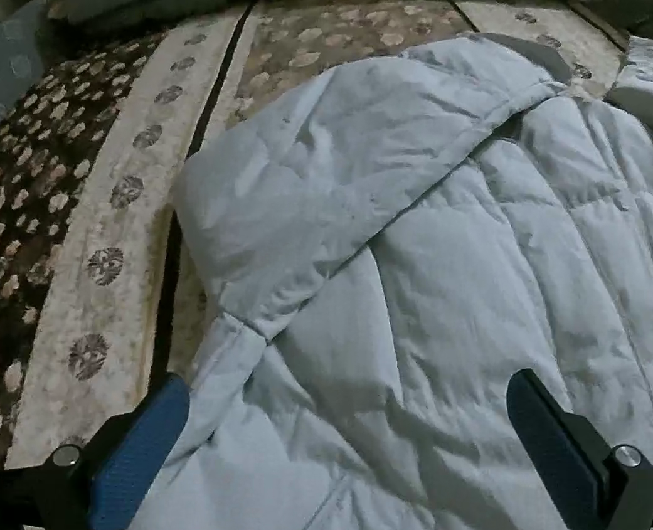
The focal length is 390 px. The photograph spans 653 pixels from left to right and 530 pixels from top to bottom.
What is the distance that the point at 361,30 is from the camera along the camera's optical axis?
1.821 feet

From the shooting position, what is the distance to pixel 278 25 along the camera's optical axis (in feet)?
2.06

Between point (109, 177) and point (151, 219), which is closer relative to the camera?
point (151, 219)

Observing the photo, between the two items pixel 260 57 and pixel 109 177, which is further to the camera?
pixel 260 57

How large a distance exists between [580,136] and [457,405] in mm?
299

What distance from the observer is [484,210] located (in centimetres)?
27.6

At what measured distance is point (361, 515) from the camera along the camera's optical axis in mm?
183

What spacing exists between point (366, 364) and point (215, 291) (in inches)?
4.48

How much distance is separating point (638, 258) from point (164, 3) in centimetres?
100.2

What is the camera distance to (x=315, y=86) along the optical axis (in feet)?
1.15

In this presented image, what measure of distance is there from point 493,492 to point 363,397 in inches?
3.65

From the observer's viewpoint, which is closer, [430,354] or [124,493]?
[124,493]

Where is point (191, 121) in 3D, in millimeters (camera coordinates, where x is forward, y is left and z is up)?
(476, 181, 191)

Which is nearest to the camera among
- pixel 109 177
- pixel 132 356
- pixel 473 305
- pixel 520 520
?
pixel 520 520

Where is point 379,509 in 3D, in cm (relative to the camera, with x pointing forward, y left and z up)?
(18.5, -2.8, -13.6)

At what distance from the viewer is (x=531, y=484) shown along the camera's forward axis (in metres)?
0.16

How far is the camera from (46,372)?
0.984ft

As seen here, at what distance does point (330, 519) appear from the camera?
0.18 m

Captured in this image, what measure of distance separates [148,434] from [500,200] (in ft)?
0.96

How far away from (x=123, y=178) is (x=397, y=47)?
421 mm

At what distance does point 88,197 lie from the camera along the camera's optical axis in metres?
0.43

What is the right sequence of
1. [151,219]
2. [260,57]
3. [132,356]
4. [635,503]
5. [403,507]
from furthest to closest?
[260,57] → [151,219] → [132,356] → [403,507] → [635,503]

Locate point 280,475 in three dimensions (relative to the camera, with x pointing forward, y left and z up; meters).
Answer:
(0.198, 0.028, -0.119)
